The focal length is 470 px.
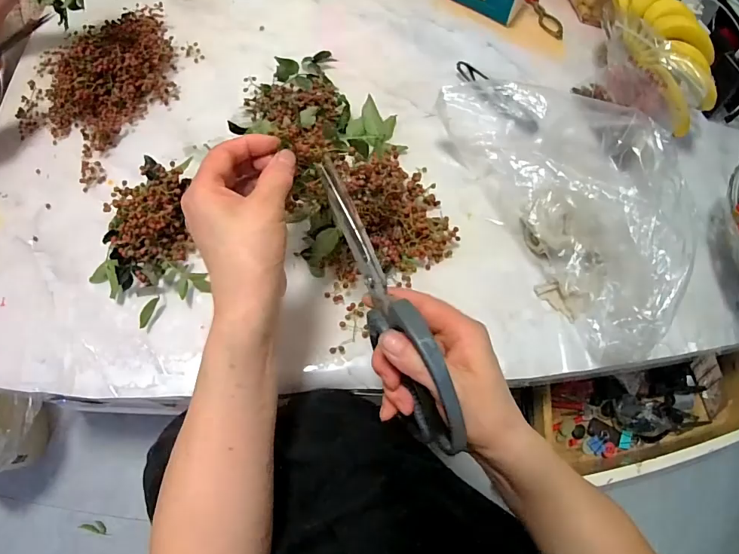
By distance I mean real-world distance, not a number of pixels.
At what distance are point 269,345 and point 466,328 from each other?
5.14 inches

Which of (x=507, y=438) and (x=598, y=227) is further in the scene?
(x=598, y=227)

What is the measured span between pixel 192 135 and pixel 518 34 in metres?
0.52

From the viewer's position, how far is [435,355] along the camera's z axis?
10.93 inches

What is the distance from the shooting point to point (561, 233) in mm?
480

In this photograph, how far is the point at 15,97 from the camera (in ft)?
1.62

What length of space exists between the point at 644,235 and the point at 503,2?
430 millimetres

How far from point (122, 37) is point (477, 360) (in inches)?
22.38

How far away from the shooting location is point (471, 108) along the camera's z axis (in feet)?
1.49

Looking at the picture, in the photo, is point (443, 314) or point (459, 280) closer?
point (443, 314)

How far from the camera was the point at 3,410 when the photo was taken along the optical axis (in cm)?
54.9

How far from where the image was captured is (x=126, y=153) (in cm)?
49.1

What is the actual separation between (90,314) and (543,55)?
72.3 cm

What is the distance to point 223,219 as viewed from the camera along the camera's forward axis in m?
0.28

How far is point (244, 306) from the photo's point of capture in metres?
0.27

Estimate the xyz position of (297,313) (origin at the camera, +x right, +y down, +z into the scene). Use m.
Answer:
(-0.070, 0.036, 0.448)

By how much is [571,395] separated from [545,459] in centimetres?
49.0

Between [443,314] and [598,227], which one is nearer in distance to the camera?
[443,314]

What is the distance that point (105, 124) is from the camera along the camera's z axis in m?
0.48

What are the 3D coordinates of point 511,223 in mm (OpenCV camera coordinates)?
(163, -61, 512)

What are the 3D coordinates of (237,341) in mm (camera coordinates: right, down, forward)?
(-79, 39, 270)
